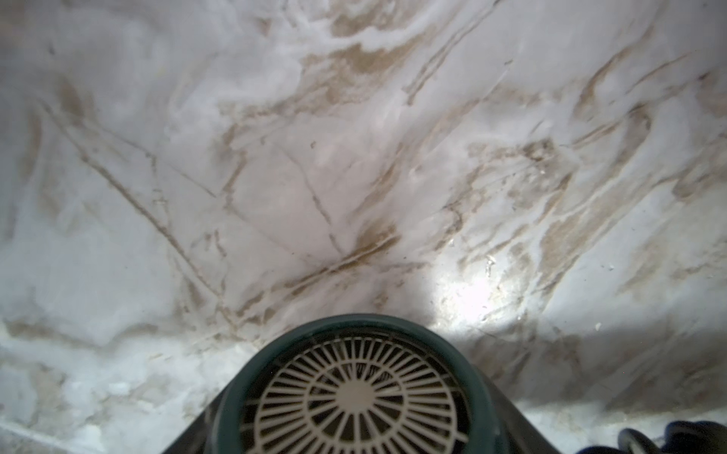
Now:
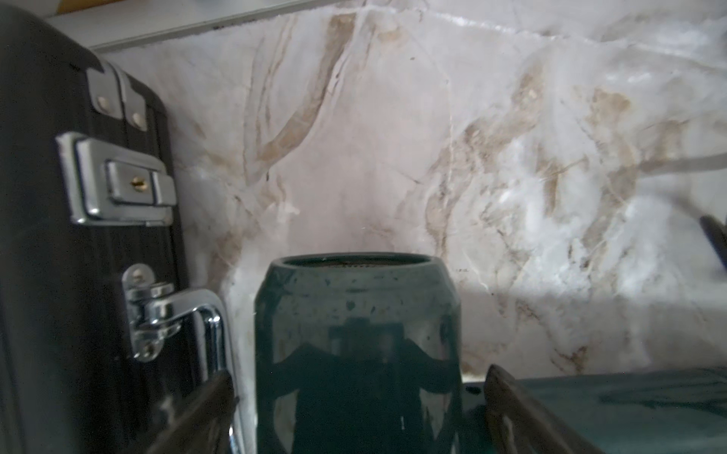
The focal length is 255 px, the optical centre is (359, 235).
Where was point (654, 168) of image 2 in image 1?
out of view
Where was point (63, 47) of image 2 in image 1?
out of view
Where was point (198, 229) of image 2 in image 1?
out of view
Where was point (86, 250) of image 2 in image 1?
out of view
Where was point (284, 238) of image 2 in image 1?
out of view
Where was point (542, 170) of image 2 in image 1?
out of view
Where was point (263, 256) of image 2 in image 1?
out of view
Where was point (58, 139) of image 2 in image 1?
out of view
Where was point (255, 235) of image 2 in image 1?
out of view
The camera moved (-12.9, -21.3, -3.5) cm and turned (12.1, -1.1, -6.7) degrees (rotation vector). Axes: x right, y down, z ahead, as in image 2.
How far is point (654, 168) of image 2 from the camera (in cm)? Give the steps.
In image 1: out of view, so can't triangulate
Depth by eye ≈ 12.3 cm
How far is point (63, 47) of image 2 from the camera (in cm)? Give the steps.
In image 1: out of view, so can't triangulate
Depth by eye ≈ 9.1 cm
